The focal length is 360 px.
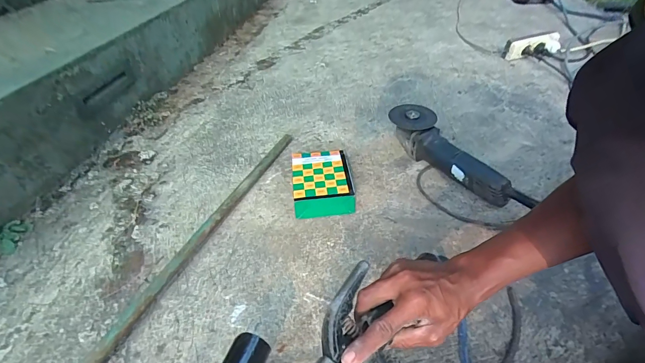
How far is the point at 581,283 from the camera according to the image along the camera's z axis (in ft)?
1.760

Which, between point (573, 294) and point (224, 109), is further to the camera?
point (224, 109)

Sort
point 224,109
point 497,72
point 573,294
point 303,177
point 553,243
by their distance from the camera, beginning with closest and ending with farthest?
point 553,243
point 573,294
point 303,177
point 224,109
point 497,72

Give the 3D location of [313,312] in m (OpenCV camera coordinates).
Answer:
(-0.013, 0.192, 0.523)

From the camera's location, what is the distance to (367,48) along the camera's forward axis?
4.580ft

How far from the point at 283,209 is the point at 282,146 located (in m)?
0.207

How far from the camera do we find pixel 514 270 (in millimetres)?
380

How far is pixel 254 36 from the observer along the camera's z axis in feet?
5.112

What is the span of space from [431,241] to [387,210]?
10.2 centimetres

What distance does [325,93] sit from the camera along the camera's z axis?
1093 mm

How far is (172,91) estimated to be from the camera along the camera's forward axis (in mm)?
1126

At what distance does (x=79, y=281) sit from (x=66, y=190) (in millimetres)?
280

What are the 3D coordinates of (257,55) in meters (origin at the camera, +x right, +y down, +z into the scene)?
(-0.252, -0.485, 1.368)

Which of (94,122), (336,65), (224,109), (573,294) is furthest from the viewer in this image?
(336,65)

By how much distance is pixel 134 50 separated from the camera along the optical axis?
3.116 feet

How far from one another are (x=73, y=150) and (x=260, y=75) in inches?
24.22

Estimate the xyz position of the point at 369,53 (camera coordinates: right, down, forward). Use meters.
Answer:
(0.178, -0.483, 1.346)

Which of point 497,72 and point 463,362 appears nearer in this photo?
point 463,362

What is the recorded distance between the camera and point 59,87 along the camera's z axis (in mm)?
769

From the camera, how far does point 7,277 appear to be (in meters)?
0.606

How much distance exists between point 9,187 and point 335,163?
62.9cm

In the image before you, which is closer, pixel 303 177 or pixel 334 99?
pixel 303 177

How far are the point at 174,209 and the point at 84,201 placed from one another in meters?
0.207
